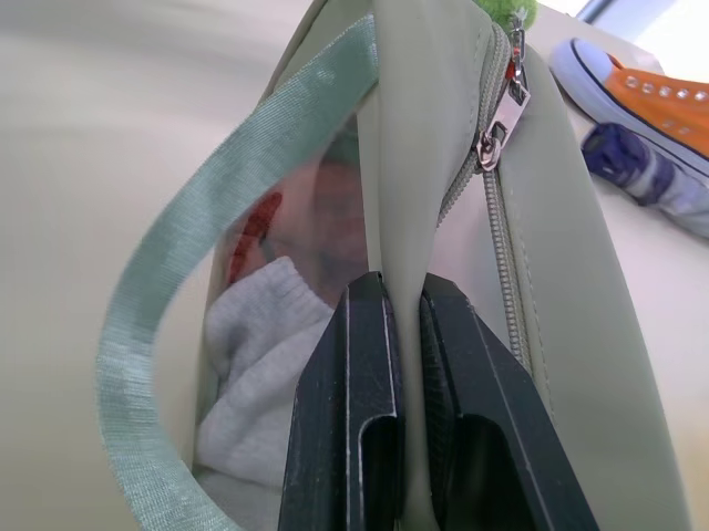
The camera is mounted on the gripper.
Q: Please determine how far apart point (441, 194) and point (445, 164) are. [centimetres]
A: Roughly 0.9 centimetres in a straight line.
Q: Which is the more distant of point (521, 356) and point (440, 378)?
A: I'd go with point (521, 356).
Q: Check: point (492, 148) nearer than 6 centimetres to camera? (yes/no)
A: no
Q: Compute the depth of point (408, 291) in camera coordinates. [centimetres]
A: It's about 7.7 centimetres away.
